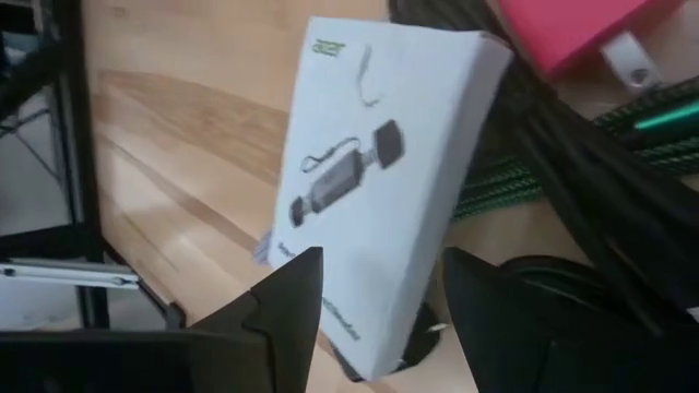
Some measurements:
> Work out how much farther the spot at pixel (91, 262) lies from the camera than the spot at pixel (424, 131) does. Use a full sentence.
Relative to the spot at pixel (424, 131), the spot at pixel (91, 262) is further back by 0.36 m.
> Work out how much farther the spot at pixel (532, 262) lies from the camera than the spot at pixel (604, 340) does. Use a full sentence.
Relative to the spot at pixel (604, 340), the spot at pixel (532, 262) is further back by 0.07 m.
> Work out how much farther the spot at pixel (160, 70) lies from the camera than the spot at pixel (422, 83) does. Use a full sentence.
Relative to the spot at pixel (422, 83), the spot at pixel (160, 70) is further back by 0.19 m.
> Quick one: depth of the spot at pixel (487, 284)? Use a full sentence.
The distance from the camera to the spot at pixel (487, 284) is 0.08 m.
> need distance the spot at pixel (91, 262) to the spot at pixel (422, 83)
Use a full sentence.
The segment joining the spot at pixel (91, 262) and the spot at pixel (422, 83) has a length of 0.52 m.
